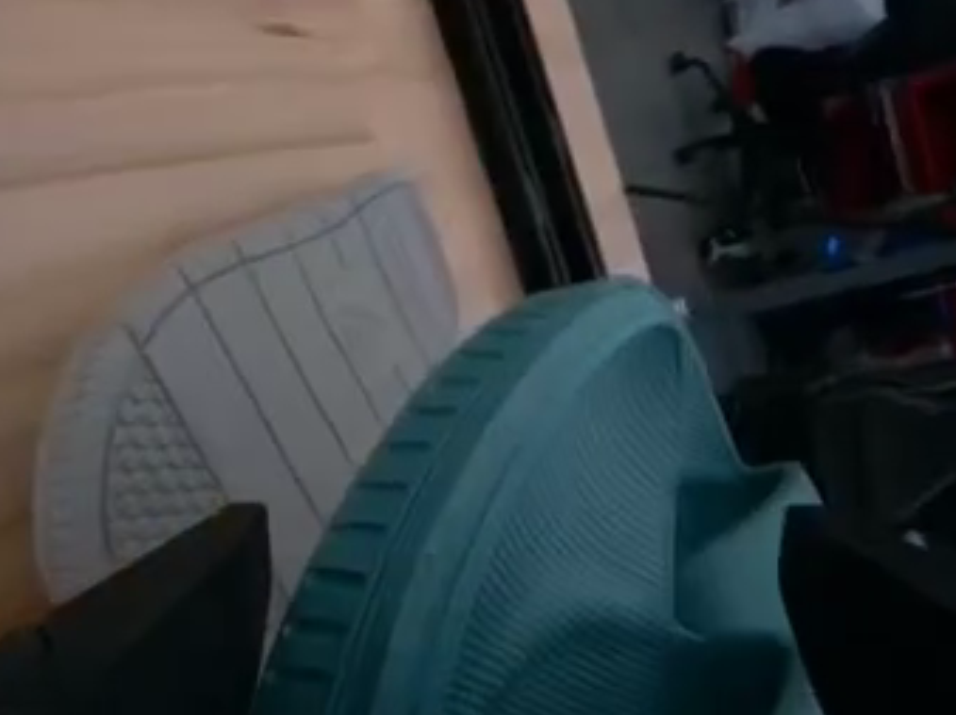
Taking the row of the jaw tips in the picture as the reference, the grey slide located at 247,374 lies above it.
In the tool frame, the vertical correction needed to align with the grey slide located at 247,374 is 2.8cm down.
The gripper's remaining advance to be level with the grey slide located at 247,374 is 15.0cm.
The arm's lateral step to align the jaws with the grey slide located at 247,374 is 6.7cm left.
